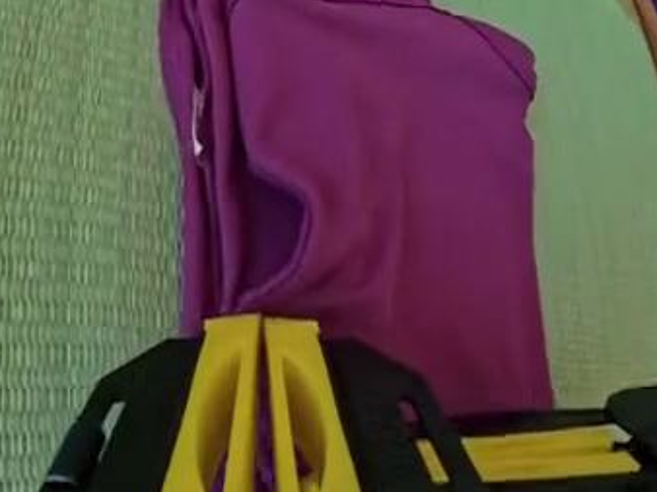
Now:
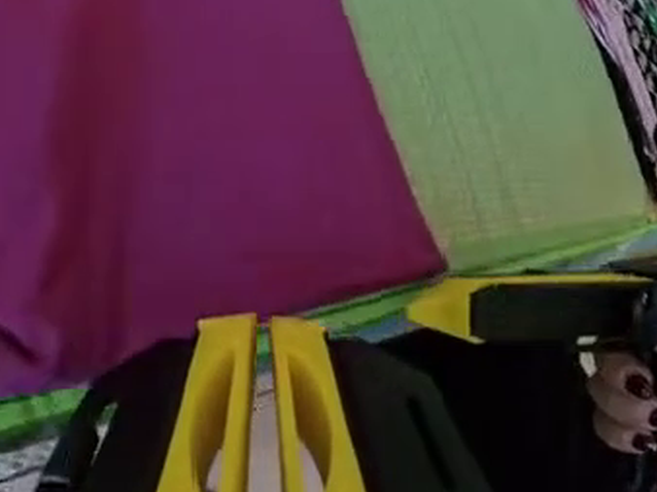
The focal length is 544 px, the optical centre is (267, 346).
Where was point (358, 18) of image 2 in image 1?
[536, 257]
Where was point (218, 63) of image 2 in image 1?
[452, 314]
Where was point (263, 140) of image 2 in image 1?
[471, 389]
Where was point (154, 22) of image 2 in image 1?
[416, 272]
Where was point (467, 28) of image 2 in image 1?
[605, 259]
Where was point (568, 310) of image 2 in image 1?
moved
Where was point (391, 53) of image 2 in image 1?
[553, 291]
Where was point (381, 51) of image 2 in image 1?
[548, 290]
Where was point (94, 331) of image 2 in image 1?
out of view
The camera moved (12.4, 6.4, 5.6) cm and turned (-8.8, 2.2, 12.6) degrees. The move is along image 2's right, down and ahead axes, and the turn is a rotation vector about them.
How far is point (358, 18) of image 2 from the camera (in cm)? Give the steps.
In image 1: (536, 257)
Lens distortion: too large to triangulate
Estimated depth: about 39.1 cm
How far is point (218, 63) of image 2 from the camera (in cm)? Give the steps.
In image 1: (452, 314)
Lens distortion: too large to triangulate
Estimated depth: about 28.9 cm
